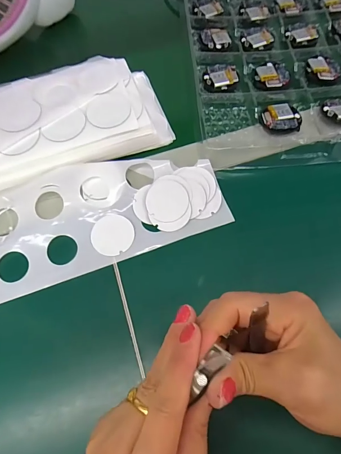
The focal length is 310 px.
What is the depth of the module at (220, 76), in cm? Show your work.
Opposite edges: (202, 78), (239, 78)
Real size ~ 4.3 cm
Apparent size = 239 - 202 = 37 px
Depth = focal length * real size / apparent size = 310 * 4.3 / 37 = 36.0 cm
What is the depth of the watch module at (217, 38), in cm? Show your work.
Opposite edges: (200, 40), (231, 40)
Real size ~ 4.0 cm
Apparent size = 231 - 200 = 31 px
Depth = focal length * real size / apparent size = 310 * 4.0 / 31 = 40.0 cm
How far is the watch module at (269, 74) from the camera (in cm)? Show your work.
Opposite edges: (253, 77), (290, 77)
Real size ~ 4.3 cm
Apparent size = 290 - 253 = 37 px
Depth = focal length * real size / apparent size = 310 * 4.3 / 37 = 36.0 cm
